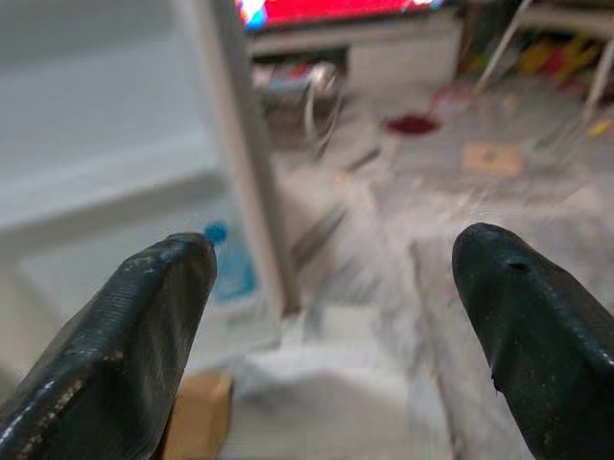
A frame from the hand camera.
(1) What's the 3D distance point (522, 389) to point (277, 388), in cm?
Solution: 88.4
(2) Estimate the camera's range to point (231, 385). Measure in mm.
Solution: 889
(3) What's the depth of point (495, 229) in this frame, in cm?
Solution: 9.5
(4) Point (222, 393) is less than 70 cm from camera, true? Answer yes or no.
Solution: no
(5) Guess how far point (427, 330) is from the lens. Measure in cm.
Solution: 95.3
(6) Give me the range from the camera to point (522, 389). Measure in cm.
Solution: 7.3
